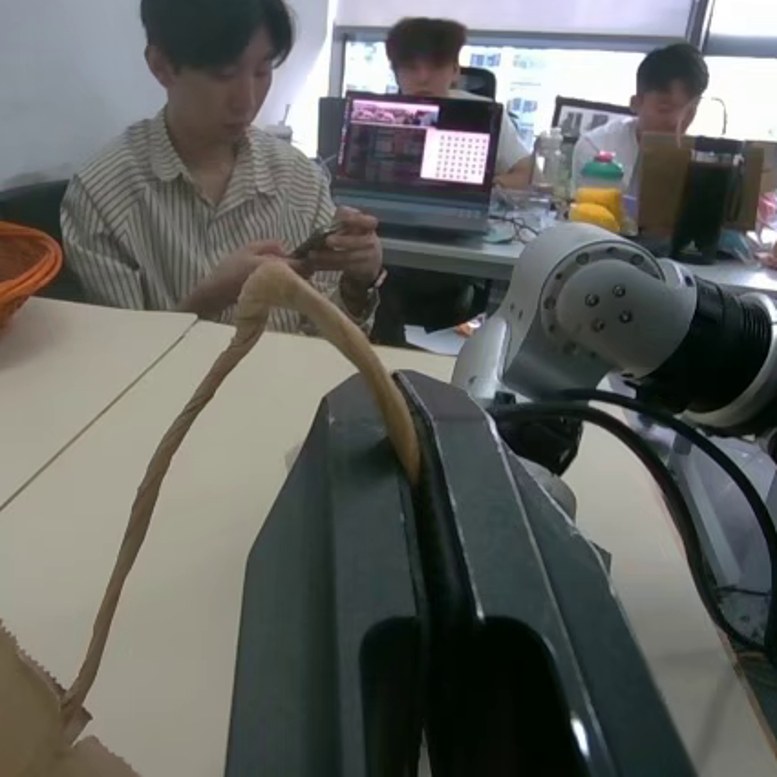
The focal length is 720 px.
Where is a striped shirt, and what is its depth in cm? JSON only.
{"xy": [143, 233], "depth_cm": 97.5}
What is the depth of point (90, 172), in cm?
97.4
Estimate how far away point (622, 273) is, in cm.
30.7
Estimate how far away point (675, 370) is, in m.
0.314
